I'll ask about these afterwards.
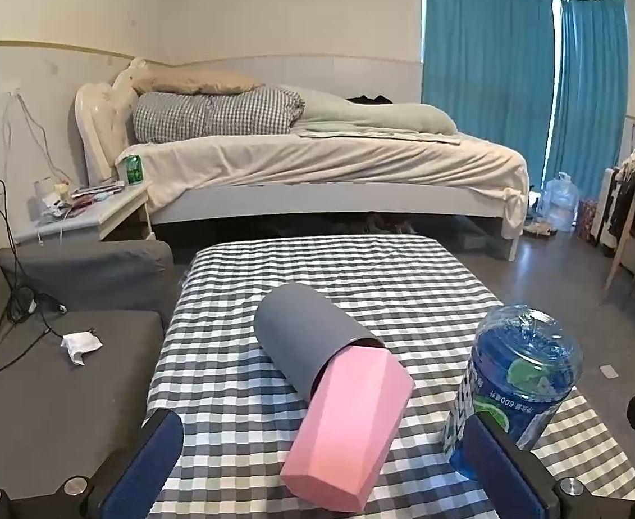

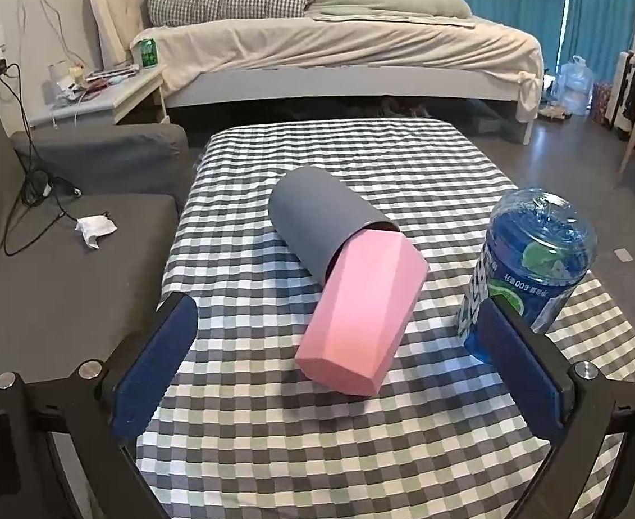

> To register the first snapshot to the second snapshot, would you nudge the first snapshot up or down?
Up.
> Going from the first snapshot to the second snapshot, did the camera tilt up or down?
Down.
